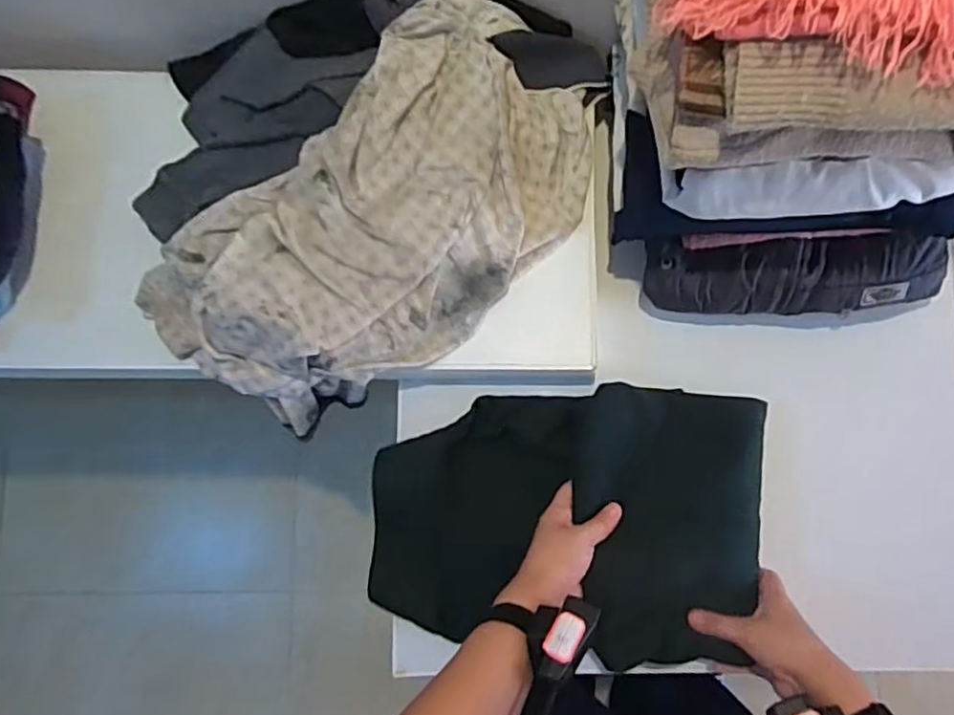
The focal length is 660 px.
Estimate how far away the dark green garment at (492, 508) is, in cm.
62.1
